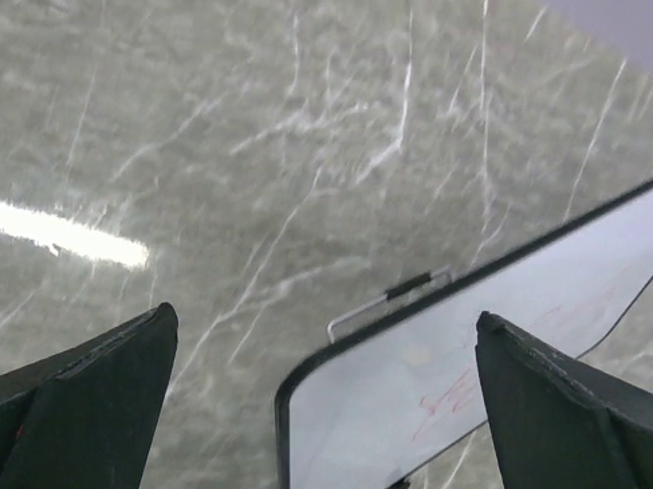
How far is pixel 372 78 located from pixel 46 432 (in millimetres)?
510

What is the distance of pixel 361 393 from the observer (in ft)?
0.89

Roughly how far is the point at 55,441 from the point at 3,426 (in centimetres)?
1.5

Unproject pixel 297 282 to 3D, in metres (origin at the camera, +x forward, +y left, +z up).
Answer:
(0.484, 0.027, -0.035)

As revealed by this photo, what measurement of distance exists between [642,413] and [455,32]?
1.945 feet

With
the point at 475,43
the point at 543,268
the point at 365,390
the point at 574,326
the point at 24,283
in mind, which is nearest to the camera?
the point at 365,390

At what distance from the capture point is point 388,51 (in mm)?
557

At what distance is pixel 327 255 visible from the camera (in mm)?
500

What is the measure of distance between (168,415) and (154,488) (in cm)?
5.7

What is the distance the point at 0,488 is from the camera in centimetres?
7.6

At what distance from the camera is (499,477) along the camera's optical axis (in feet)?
1.77

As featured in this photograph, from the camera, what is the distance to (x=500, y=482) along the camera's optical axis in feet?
1.77

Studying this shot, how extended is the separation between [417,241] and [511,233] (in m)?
0.13

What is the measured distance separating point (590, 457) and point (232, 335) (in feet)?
1.31

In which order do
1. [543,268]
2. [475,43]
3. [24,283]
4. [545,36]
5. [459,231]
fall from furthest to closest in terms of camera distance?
[545,36] > [475,43] > [459,231] > [24,283] > [543,268]

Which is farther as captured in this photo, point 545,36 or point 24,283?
point 545,36

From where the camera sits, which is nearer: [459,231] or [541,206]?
[459,231]

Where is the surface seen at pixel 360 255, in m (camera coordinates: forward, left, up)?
(0.513, -0.033, -0.011)

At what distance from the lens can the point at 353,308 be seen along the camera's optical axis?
1.649ft

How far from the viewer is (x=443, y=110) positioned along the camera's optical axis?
57.4 centimetres

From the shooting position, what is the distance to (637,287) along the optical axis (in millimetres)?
486

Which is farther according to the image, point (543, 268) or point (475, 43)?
point (475, 43)

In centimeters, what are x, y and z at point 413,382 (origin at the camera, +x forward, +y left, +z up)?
(30.5, -5.1, -8.1)
